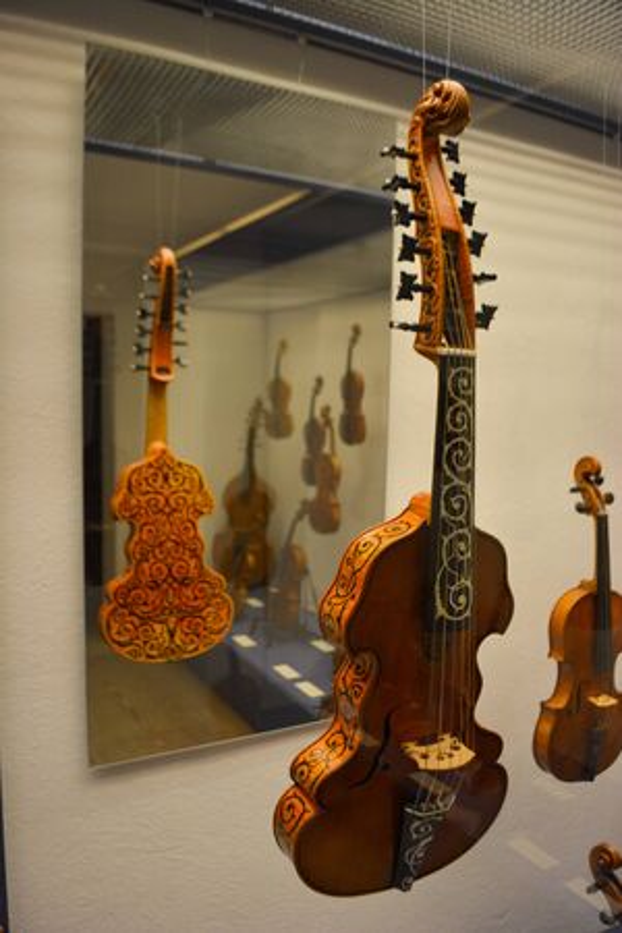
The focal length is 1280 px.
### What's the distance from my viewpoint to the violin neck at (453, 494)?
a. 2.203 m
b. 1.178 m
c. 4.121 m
b. 1.178 m

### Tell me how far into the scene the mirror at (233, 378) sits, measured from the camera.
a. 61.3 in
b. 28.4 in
a. 61.3 in

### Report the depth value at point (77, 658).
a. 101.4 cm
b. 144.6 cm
b. 144.6 cm

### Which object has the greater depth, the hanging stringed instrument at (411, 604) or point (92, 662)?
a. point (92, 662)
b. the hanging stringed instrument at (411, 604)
a. point (92, 662)

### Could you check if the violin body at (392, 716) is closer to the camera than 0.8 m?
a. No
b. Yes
a. No

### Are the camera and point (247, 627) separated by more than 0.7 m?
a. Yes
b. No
a. Yes

